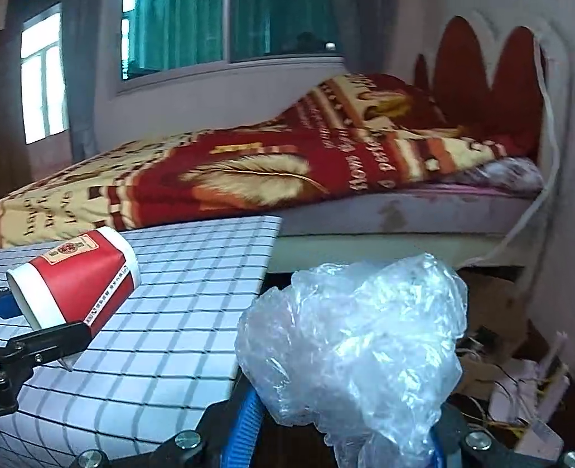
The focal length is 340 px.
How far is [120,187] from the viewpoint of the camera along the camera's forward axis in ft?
2.60

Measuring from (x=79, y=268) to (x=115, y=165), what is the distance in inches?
43.63

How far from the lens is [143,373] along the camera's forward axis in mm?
316

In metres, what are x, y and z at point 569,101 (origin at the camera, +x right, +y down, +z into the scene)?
(0.710, -0.390, 0.626)

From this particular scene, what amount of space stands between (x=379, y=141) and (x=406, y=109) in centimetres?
71.6

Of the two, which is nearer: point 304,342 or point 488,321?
point 304,342

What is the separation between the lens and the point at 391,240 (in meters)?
0.81

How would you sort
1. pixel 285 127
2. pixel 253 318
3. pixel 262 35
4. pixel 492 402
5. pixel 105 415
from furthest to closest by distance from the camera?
pixel 262 35 → pixel 285 127 → pixel 492 402 → pixel 105 415 → pixel 253 318

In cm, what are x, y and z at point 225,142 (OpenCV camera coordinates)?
(-22.7, -33.4, 120.1)

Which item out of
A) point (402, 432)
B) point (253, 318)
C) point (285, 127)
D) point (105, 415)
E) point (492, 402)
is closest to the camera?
point (402, 432)

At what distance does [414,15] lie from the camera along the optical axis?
177.8 cm

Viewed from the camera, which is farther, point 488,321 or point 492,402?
point 488,321

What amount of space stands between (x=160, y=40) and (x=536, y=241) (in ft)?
8.20

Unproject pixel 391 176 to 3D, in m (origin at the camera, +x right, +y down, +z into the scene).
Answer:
(0.229, -0.133, 0.739)

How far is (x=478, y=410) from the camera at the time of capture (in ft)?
2.15

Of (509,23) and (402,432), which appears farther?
(509,23)

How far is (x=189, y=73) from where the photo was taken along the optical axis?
2.09m

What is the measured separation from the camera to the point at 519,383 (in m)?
0.67

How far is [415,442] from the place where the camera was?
0.07 meters

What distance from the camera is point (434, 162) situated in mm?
739

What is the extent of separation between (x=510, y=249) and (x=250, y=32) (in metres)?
2.07

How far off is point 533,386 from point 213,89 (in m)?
2.27

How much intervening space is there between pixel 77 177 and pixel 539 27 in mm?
1564
